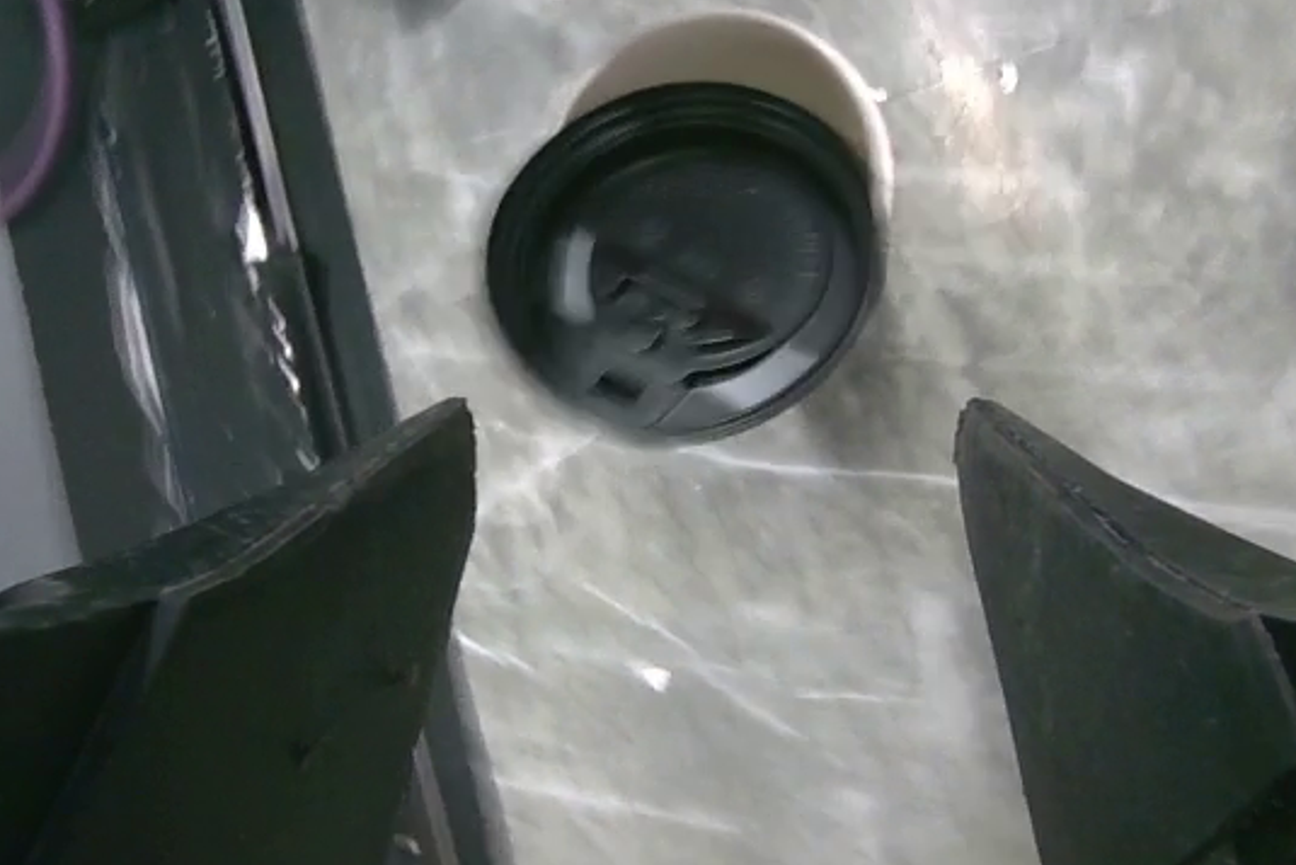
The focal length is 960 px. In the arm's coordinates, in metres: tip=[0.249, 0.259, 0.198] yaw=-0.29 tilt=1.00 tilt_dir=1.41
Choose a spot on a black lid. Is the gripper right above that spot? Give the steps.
Black lid: at (686, 260)
Spot straight below the gripper: (783, 418)
Gap right in the picture: about -0.025 m
Gap up in the picture: about 0.037 m
Picture right, in the arm's axes = (cos(yaw), sin(yaw)) = (cos(-0.29), sin(-0.29)) = (0.958, -0.286)
Picture up, in the arm's axes = (-sin(yaw), cos(yaw)) = (0.286, 0.958)
Move = gap right * picture right + gap up * picture up = -0.025 * (0.958, -0.286) + 0.037 * (0.286, 0.958) = (-0.013, 0.043) m
Target = tip + move = (0.249, 0.259) + (-0.013, 0.043) = (0.236, 0.302) m
Distance to move = sqrt((-0.013)^2 + 0.043^2) = 0.045 m
Lined up (within 0.02 m)? 0.045 >= 0.02, so no
